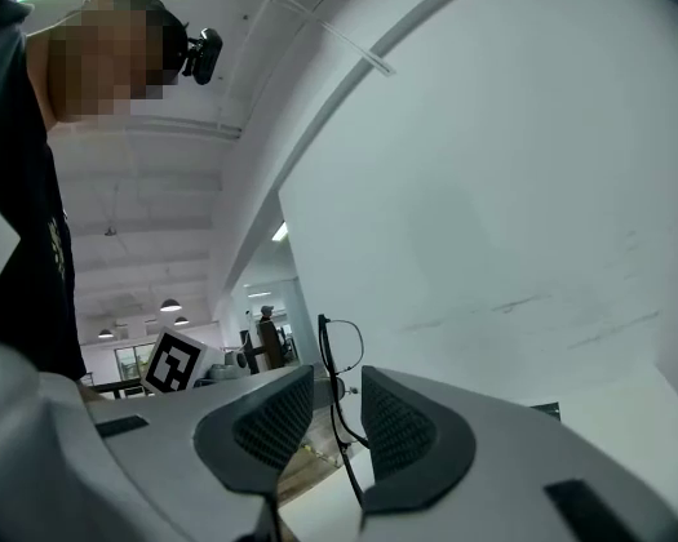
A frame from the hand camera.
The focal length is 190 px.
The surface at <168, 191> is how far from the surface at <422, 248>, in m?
3.6
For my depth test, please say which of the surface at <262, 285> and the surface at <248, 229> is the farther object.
surface at <262, 285>
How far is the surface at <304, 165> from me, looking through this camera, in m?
1.1
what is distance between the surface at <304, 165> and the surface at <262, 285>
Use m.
4.1
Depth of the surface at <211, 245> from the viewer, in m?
4.2
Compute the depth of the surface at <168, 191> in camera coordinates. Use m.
2.3
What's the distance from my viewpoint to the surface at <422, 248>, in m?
0.6
